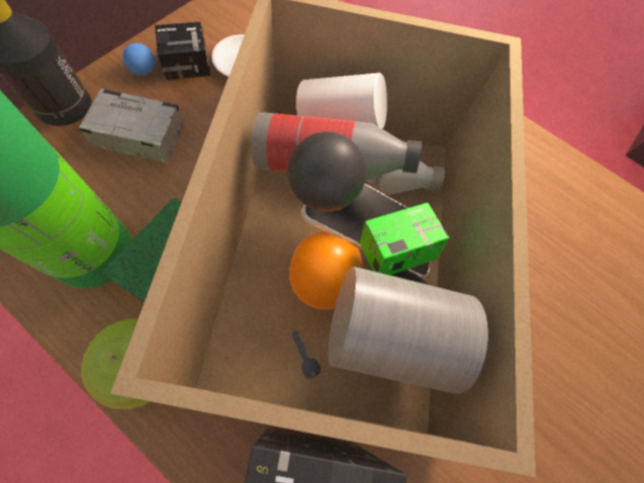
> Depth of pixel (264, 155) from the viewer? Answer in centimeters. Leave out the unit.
37
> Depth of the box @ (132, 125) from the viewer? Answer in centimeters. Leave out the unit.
46
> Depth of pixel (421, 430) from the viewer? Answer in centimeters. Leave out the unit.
39
